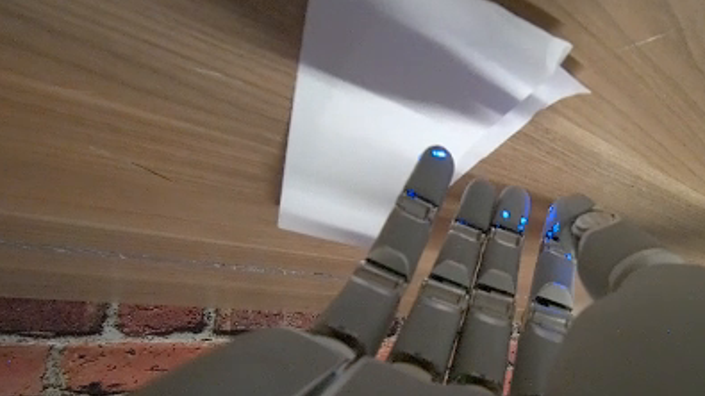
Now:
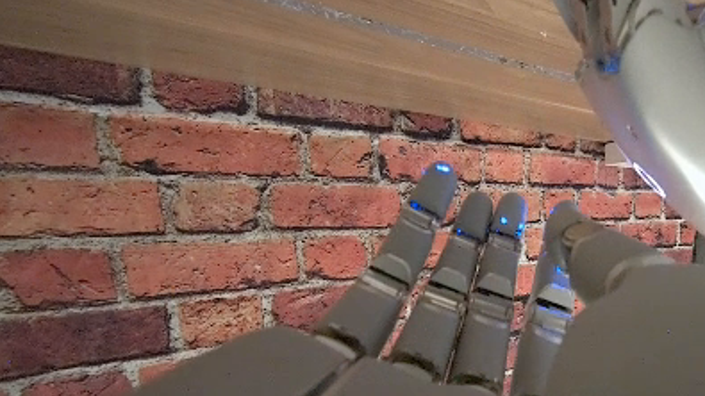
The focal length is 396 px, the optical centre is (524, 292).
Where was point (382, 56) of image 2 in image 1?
[331, 289]
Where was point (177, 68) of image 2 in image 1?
[144, 300]
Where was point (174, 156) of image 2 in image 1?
[121, 376]
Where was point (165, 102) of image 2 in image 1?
[125, 329]
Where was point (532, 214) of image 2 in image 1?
hidden
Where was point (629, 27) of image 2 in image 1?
hidden
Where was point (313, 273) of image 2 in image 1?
out of view
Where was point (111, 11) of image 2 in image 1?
[98, 276]
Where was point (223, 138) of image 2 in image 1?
[175, 355]
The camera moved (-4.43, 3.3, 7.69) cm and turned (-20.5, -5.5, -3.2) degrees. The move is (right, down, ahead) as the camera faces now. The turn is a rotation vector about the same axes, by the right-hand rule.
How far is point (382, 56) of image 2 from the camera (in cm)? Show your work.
In image 1: (331, 289)
Lens distortion: small, but non-square pixels can throw off triangulation
Depth ≈ 42.2 cm
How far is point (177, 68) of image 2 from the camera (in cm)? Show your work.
In image 1: (144, 300)
Lens distortion: small, but non-square pixels can throw off triangulation
Depth ≈ 45.9 cm
